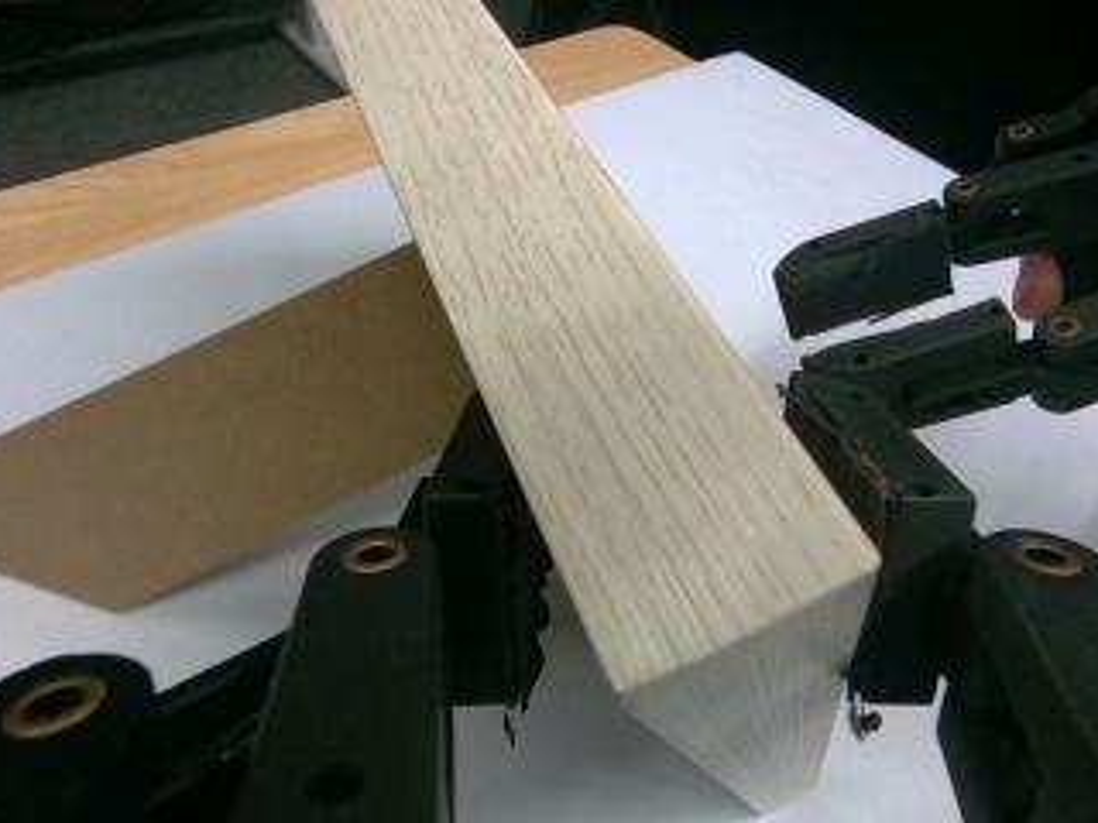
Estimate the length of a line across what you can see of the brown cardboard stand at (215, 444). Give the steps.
True span ~ 6.0 cm
Edge pixels: (173, 354), (263, 546)
Span in the image = sqrt((263 - 173)**2 + (546 - 354)**2) = 212 px
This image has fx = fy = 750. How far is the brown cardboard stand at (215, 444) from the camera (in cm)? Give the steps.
Distance from the camera = focal length * true span / span in the image = 750 * 6.0 / 212 = 21.2 cm
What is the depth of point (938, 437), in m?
0.320
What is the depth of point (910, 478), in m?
0.078
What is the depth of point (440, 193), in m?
0.094
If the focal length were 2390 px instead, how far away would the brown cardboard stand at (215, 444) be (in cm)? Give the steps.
Distance from the camera = focal length * true span / span in the image = 2390 * 6.0 / 212 = 67.6 cm
